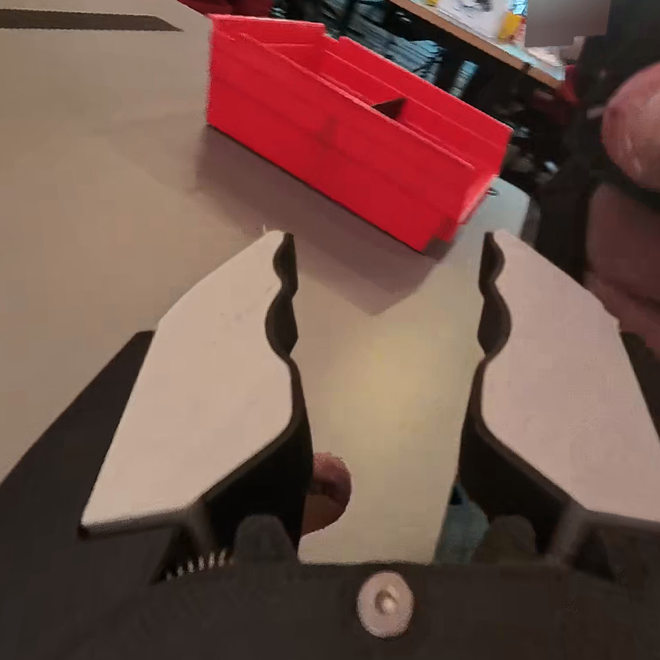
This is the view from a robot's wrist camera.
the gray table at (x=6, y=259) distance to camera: 11.5in
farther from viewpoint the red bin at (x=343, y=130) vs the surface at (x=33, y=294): The red bin at (x=343, y=130)
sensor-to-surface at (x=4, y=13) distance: 20.5in
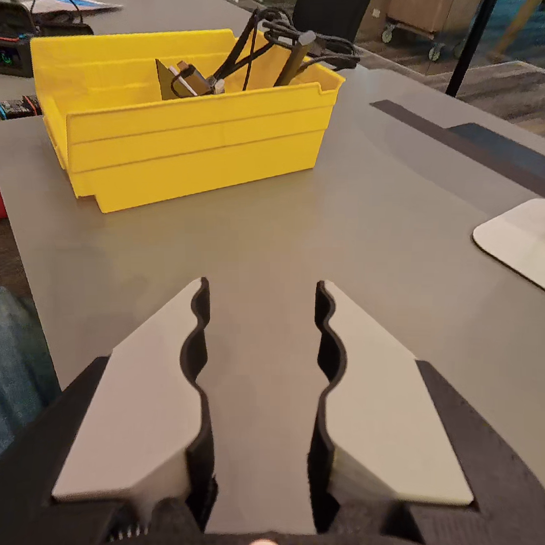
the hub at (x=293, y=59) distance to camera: 15.8in
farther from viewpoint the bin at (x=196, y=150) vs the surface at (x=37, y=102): The surface at (x=37, y=102)
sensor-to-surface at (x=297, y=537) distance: 1.9in
